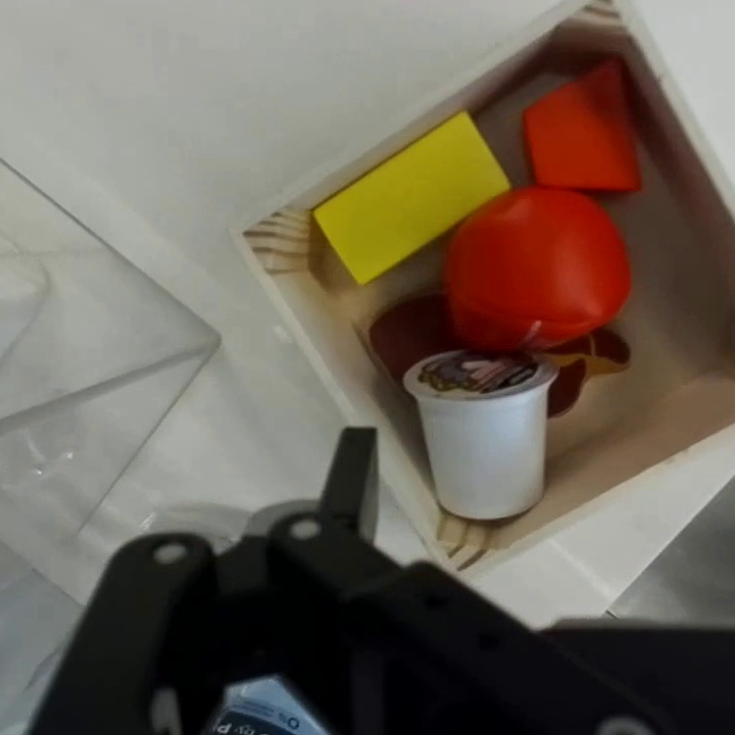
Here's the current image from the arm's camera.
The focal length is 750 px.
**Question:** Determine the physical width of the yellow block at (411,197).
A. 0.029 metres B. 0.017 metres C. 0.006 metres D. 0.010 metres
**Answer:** A

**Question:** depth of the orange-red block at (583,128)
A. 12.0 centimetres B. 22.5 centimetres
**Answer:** B

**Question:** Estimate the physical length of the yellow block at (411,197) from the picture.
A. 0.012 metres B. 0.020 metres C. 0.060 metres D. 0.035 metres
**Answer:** C

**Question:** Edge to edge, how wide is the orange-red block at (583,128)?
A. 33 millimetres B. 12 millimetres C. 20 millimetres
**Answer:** A

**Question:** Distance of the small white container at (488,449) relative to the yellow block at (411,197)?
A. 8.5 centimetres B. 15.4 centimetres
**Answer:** A

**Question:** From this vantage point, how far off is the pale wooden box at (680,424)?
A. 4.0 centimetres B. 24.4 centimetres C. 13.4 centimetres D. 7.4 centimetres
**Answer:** B

